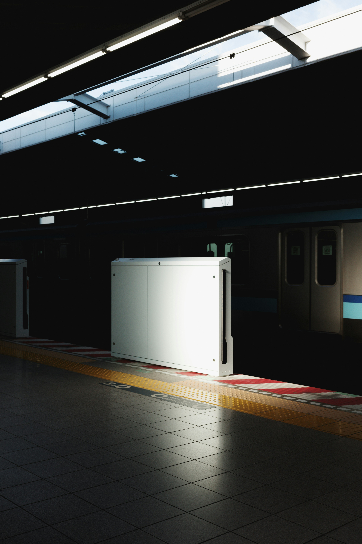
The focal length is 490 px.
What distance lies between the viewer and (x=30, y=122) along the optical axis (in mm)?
13539

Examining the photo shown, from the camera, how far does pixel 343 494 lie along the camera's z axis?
329 cm

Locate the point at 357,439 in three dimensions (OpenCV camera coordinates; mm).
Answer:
(1563, 1482, 4344)

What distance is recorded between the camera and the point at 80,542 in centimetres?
267

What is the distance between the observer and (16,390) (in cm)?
604

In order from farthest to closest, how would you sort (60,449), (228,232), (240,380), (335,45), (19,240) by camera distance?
1. (19,240)
2. (228,232)
3. (335,45)
4. (240,380)
5. (60,449)

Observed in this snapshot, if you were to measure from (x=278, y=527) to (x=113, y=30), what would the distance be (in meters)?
4.34

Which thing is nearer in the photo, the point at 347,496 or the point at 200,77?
the point at 347,496

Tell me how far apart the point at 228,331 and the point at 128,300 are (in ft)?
6.35

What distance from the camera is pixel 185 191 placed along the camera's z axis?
11672mm

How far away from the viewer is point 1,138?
1548 centimetres

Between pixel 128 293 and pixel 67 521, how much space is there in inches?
204

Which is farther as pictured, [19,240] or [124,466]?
[19,240]

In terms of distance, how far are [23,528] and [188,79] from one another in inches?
362

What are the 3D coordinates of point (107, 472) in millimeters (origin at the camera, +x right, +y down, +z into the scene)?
(-540, 1470, 3598)

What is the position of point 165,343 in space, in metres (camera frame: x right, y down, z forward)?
(-0.23, 1.07, 7.35)

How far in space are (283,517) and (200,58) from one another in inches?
324

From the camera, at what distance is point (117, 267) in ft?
26.7

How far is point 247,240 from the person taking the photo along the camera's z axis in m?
9.62

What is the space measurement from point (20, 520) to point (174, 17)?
13.4 ft

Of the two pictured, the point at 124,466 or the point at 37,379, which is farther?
the point at 37,379

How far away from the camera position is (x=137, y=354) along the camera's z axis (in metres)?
7.80

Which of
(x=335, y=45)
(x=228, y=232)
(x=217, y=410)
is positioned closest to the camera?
(x=217, y=410)
